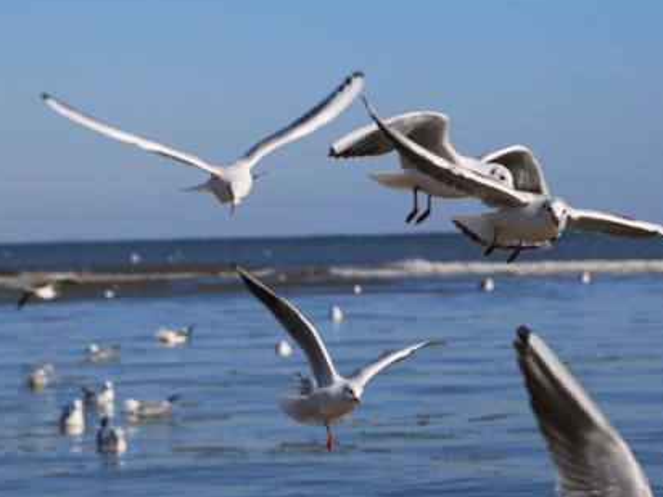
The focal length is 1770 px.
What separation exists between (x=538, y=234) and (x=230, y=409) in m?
13.5

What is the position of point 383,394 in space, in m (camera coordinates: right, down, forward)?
(0.67, 1.87, 22.73)

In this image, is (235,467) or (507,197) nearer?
(507,197)

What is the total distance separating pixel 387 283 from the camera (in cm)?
5740

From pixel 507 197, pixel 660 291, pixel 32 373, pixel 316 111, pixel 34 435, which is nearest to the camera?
pixel 507 197

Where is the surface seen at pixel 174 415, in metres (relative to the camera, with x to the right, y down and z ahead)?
(-1.90, 2.03, 21.82)

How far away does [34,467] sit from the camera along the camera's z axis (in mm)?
18026

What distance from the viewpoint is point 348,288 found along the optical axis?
5455cm

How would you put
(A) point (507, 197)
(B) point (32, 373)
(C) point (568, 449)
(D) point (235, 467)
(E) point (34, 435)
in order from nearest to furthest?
1. (C) point (568, 449)
2. (A) point (507, 197)
3. (D) point (235, 467)
4. (E) point (34, 435)
5. (B) point (32, 373)

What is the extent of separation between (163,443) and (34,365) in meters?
10.7

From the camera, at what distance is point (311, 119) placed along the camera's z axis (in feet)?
35.2

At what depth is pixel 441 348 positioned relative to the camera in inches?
1162

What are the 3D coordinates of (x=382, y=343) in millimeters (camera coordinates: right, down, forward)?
(892, 1667, 31202)

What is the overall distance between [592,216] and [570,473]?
319 centimetres

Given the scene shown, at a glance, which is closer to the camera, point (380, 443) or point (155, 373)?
point (380, 443)

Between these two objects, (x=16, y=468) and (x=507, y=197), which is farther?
(x=16, y=468)

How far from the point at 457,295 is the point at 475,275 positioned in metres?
13.8

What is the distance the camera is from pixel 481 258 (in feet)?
258

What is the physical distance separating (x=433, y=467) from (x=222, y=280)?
149 ft

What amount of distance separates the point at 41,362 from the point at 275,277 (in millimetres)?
33694

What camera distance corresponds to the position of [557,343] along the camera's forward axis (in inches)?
1165

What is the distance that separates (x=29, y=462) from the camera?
18.4 meters

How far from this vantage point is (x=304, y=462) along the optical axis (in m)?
17.2
